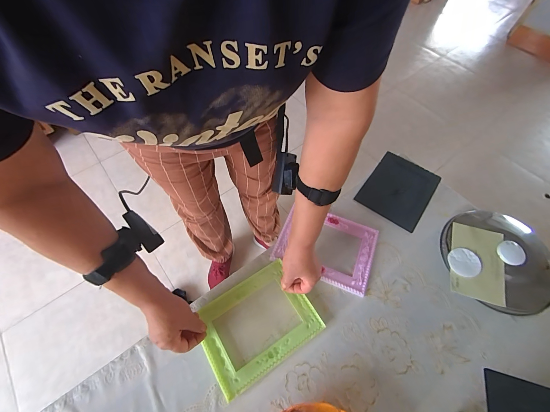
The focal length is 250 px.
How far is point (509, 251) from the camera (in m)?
0.487
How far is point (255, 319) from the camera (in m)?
0.466
